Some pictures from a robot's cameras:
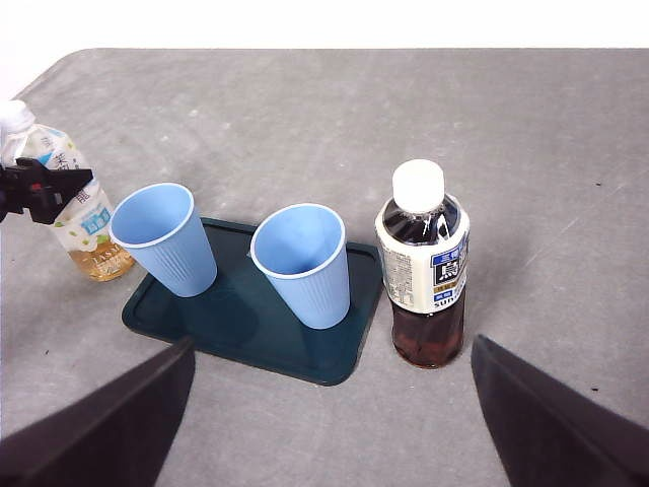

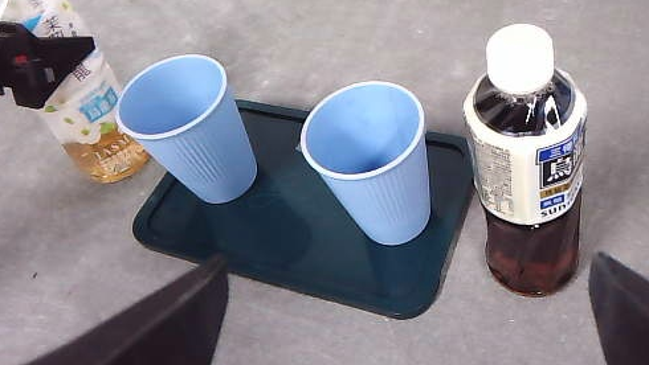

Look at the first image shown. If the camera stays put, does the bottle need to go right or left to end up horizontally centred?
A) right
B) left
B)
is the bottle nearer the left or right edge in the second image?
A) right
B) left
A)
